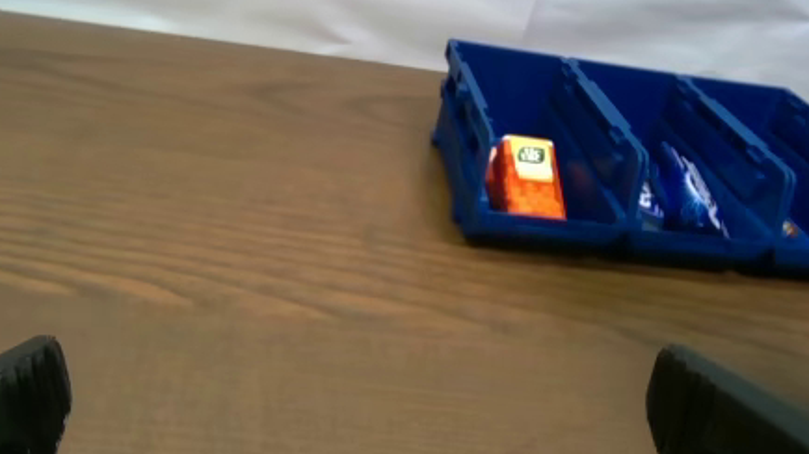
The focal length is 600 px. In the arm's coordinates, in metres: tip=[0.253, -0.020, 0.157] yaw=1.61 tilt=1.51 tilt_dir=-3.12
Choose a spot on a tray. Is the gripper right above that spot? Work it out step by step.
Tray: at (657, 242)
Going straight down, the gripper lands: below the picture
Offset right in the picture: about 0.207 m
Offset up in the picture: about 0.247 m
Picture right, in the arm's axes = (cos(yaw), sin(yaw)) = (cos(1.61), sin(1.61)) = (-0.039, 0.999)
Picture up, in the arm's axes = (-sin(yaw), cos(yaw)) = (-0.999, -0.039)
Move = offset right * picture right + offset up * picture up = 0.207 * (-0.039, 0.999) + 0.247 * (-0.999, -0.039) = (-0.255, 0.197) m
Goal = tip + move = (0.253, -0.020) + (-0.255, 0.197) = (-0.002, 0.177) m
Distance to move = sqrt((-0.255)^2 + 0.197^2) = 0.322 m
Lined up (within 0.02 m)? 0.322 >= 0.02, so no
